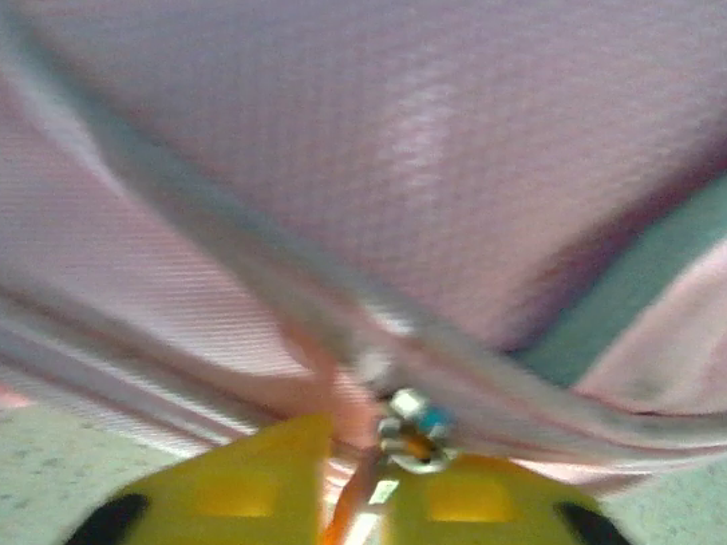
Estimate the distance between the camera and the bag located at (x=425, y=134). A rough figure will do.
Around 68 millimetres.

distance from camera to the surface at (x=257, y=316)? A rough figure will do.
Around 86 millimetres.

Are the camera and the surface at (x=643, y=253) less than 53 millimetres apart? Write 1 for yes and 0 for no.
0

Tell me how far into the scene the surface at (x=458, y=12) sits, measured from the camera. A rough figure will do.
Around 62 millimetres.

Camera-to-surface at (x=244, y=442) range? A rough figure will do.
Around 79 millimetres.

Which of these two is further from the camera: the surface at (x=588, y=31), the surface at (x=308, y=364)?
The surface at (x=308, y=364).

